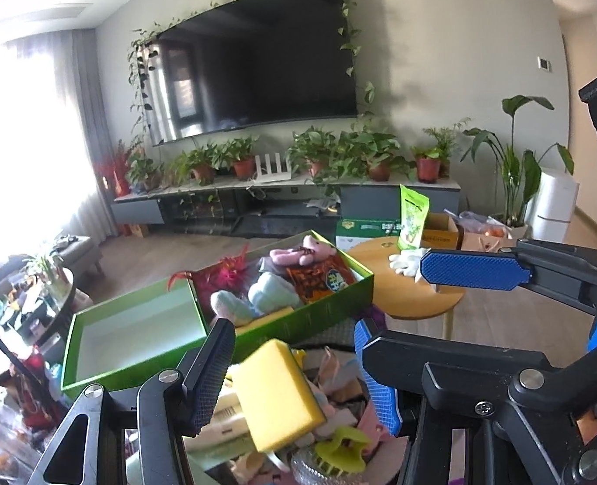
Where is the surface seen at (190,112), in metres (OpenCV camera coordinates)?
(-0.791, -0.962, 1.713)

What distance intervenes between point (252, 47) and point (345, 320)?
167.9 cm

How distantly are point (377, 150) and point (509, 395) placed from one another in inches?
53.85

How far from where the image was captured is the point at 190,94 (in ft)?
5.37

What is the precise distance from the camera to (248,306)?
1.323 ft

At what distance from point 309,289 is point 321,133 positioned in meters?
1.22

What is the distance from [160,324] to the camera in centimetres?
46.6

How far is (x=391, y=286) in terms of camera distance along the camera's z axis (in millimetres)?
673

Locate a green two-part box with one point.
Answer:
[93, 340]

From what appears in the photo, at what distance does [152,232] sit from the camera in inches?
88.95

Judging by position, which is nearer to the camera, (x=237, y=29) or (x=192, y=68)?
(x=237, y=29)

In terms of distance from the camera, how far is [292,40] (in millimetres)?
1275

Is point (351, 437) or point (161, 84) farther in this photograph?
point (161, 84)

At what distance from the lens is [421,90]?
1.29 meters

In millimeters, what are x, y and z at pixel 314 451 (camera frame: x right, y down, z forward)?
(17, 208, 210)

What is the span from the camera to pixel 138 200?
6.429ft

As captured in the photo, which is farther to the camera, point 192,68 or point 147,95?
point 147,95

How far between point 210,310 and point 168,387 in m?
0.37

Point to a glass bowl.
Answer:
(325, 478)
